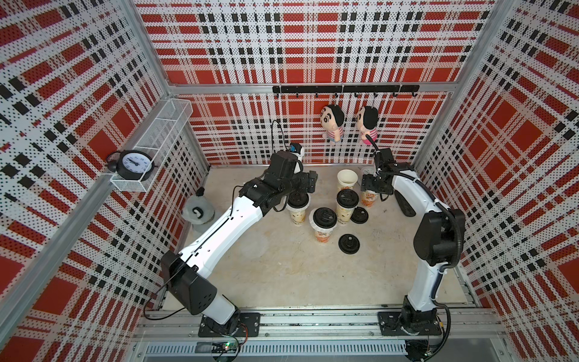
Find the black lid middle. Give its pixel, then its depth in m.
(324, 217), 0.811 m
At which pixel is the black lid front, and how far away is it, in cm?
(349, 244), 92.6 cm
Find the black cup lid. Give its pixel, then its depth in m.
(298, 199), 0.863 m
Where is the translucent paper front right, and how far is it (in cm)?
(314, 224), 80.9 cm
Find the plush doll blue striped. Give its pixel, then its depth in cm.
(331, 121), 93.3 cm
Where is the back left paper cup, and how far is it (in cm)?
(346, 178), 97.7 cm
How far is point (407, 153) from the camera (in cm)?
122.4
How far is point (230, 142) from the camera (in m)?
1.160
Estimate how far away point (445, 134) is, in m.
1.030
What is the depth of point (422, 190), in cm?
59.3
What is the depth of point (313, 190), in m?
0.677
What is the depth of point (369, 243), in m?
0.945
